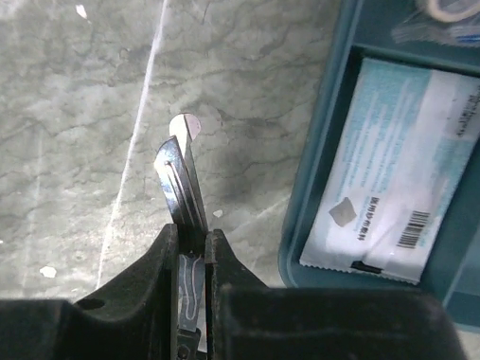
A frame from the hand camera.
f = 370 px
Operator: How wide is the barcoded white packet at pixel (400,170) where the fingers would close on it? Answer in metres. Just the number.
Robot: 0.057
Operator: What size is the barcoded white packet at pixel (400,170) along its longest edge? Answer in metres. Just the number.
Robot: 0.097
